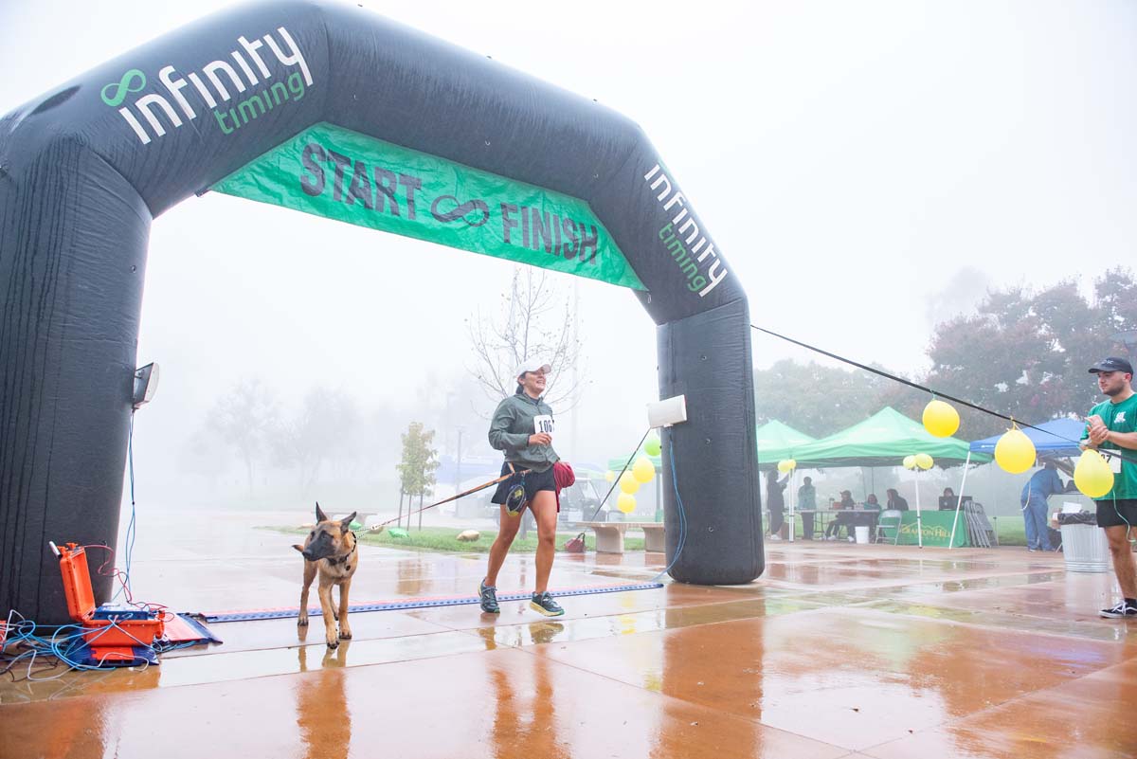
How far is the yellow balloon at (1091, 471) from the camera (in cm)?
520.7
